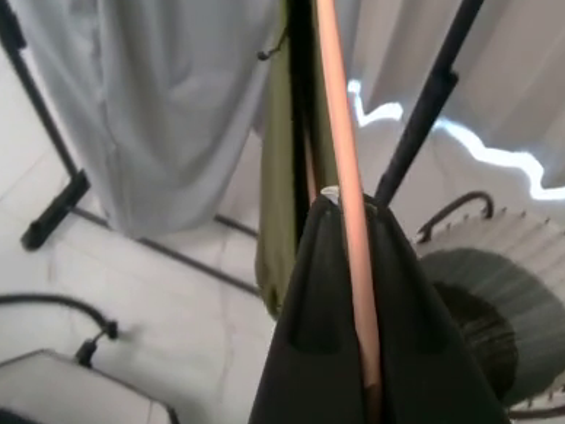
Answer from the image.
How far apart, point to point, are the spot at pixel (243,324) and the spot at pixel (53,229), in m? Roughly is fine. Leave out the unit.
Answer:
0.53
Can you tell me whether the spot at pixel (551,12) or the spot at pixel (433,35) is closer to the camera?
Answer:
spot at pixel (551,12)
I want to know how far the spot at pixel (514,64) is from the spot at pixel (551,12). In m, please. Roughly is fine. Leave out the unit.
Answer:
0.16
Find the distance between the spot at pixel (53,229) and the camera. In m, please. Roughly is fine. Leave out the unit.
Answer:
1.19
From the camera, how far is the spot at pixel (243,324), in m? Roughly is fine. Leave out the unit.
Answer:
1.11
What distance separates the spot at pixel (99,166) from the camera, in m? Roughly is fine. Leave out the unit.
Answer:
0.76
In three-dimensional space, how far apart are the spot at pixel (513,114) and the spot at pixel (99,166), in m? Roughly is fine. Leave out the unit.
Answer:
1.12
